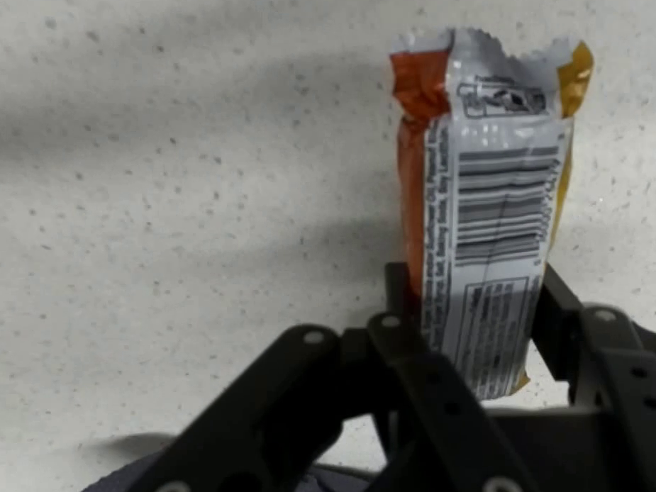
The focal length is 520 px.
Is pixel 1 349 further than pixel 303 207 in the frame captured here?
Yes

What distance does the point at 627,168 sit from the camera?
0.183 m

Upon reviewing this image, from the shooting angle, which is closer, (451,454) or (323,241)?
(451,454)

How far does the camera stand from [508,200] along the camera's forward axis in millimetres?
127

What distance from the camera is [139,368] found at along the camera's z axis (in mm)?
246

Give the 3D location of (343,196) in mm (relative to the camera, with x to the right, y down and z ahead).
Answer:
(6, -19, 194)

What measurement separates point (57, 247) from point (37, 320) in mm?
42

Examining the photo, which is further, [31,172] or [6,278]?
[6,278]

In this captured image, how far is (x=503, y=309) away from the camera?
146mm

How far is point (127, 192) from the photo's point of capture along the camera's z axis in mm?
194

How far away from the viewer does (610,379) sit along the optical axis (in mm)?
93

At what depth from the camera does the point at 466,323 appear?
147mm

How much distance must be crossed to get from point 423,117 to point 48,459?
0.276 m

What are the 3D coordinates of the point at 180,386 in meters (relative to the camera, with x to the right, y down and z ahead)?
(-0.069, 0.067, 0.254)

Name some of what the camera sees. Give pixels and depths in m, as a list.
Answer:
- small snack packet [504, 202]: 0.128 m

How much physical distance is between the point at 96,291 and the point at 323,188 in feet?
0.341

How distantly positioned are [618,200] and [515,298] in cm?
8.1

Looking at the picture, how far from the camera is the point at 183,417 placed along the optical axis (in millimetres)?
267
